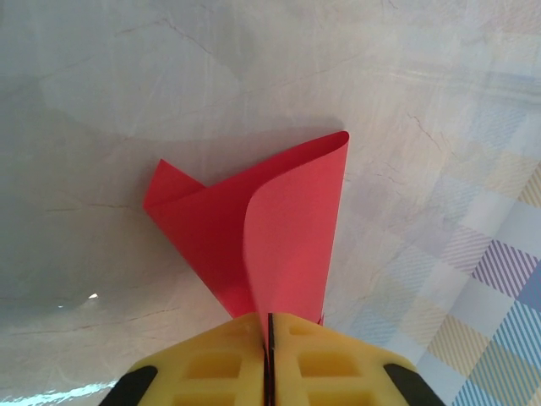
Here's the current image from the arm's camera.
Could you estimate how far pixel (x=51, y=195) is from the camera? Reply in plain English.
Pixel (x=51, y=195) sits about 6.7 cm away.
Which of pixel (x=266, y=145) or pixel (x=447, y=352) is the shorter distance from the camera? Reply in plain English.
Pixel (x=266, y=145) is in front.
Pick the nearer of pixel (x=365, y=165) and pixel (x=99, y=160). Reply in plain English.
Pixel (x=99, y=160) is closer to the camera.
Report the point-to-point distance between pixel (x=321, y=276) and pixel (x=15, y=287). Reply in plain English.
~12.4 cm
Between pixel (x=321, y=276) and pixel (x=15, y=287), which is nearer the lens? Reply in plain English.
Pixel (x=15, y=287) is nearer the lens.
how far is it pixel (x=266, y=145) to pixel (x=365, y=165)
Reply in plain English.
~6.6 cm
